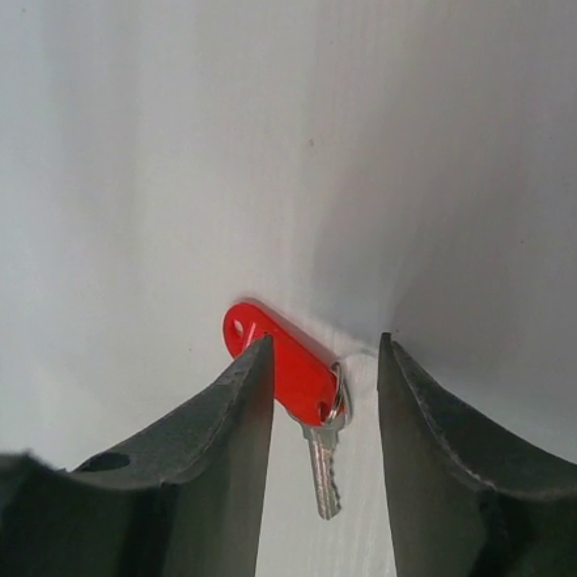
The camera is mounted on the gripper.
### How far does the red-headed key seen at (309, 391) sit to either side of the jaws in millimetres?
5 mm to the left

